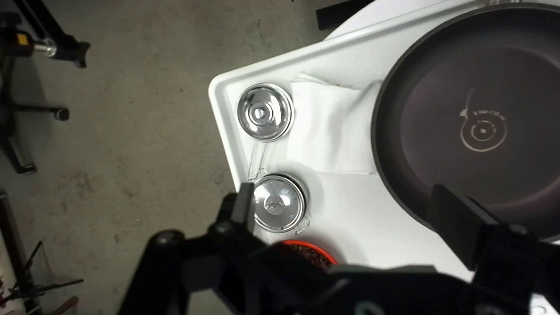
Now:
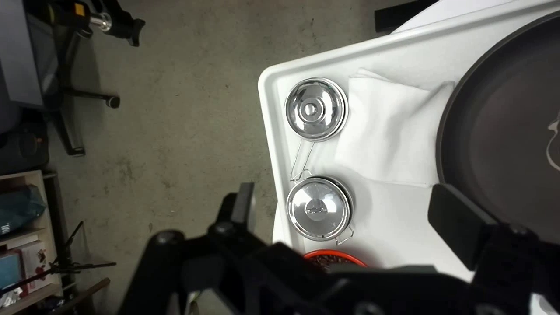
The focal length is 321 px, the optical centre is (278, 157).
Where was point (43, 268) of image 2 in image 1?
[2, 295]
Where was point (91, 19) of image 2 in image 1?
[35, 47]
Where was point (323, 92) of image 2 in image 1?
[271, 96]
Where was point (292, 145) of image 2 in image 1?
[247, 147]
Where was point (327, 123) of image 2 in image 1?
[277, 124]
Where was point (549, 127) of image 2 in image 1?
[461, 113]
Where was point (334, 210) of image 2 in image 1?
[290, 203]
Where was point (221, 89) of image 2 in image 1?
[176, 93]
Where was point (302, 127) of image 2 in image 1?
[254, 129]
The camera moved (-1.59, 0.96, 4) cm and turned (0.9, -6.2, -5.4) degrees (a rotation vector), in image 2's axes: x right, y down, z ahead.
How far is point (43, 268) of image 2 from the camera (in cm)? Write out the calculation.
In image 1: (2, 295)
Lens distortion: small
With the camera's turn undone = (2, 295) rotated by (-0.9, 6.2, 5.4) degrees = (45, 266)
Disparity in x = 45 - 43 = 2 px, too small to triangulate
Depth: about 207.7 cm
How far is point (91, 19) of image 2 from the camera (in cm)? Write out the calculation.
In image 1: (35, 47)
Lens distortion: small
With the camera's turn undone = (35, 47) rotated by (-0.9, 6.2, 5.4) degrees = (97, 41)
Disparity in y = 41 - 19 = 22 px
Pixels from centre = 41 - 157 = -116 px
Depth = (focal length * move down - pixels from centre * move ahead) / disparity = (321 * 0.96 - (-116) * 4) / 22 = (308.16 - (-464)) / 22 = 772.16 / 22 = 35.1 cm
